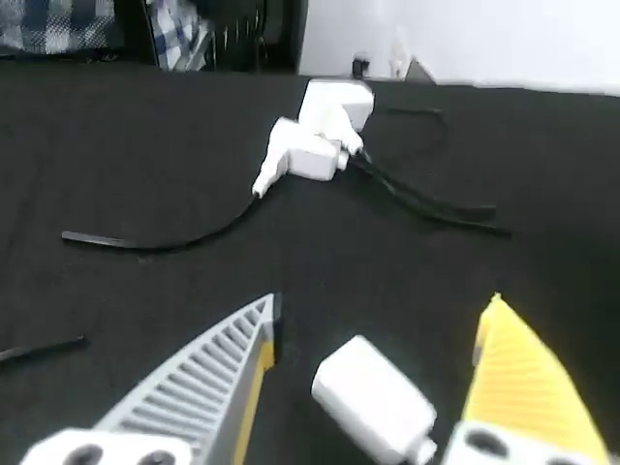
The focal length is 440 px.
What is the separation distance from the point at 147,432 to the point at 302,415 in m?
0.13

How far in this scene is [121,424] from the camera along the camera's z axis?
80 millimetres

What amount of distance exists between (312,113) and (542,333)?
0.20 meters

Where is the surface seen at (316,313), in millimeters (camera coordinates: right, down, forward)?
(8, 44, 230)

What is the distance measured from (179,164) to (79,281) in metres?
0.10

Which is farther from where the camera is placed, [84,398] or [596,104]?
[596,104]

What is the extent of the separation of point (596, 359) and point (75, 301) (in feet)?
0.89

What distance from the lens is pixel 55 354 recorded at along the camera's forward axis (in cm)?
19.8

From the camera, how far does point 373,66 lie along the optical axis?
4.383ft

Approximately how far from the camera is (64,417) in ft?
0.59

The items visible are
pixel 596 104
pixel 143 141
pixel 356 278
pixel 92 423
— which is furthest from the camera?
pixel 596 104

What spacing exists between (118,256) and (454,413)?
18.7 cm

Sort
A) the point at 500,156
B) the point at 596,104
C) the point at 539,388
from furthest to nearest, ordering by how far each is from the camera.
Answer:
1. the point at 596,104
2. the point at 500,156
3. the point at 539,388

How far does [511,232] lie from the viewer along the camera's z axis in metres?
0.29

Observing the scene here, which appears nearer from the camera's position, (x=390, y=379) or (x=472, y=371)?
(x=390, y=379)

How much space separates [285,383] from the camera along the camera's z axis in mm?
203

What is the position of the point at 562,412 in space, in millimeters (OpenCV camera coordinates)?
(49, 34, 82)

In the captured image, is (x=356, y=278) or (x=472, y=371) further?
(x=356, y=278)

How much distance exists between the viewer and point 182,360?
0.320 ft

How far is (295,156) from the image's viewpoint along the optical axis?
0.30 m

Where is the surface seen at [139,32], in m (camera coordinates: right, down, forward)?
(-0.206, -0.251, 0.562)

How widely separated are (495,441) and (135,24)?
615mm

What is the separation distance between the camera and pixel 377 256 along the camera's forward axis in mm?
262
